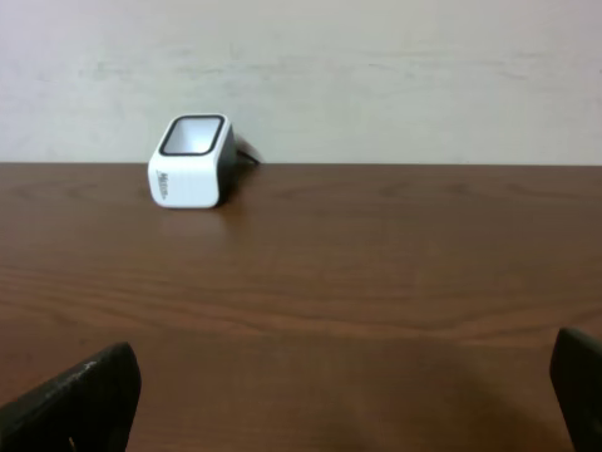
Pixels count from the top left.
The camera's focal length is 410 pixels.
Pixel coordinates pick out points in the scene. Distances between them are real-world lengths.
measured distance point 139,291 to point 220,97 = 0.321 m.
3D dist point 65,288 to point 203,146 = 0.223 m.
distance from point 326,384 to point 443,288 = 0.143 m.
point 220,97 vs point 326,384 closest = Point 326,384.
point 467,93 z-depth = 0.531 m.
